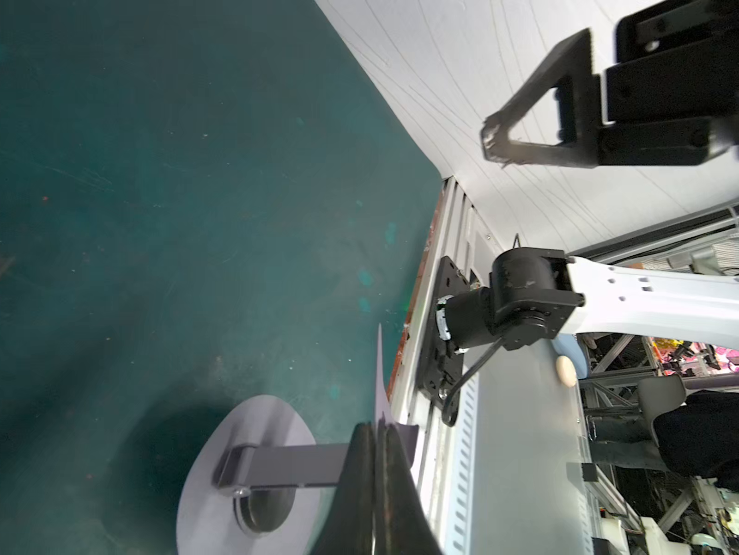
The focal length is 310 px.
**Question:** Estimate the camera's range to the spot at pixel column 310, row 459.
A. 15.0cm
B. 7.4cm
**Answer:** A.

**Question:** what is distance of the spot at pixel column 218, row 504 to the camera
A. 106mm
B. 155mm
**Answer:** B.

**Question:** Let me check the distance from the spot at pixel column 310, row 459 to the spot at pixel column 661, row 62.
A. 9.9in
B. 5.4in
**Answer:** A.

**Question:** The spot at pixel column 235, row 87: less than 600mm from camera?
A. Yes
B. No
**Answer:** A.

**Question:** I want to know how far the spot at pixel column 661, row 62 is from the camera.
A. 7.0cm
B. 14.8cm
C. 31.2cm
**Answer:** B.

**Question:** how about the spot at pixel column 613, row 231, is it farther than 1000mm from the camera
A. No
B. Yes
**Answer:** A.

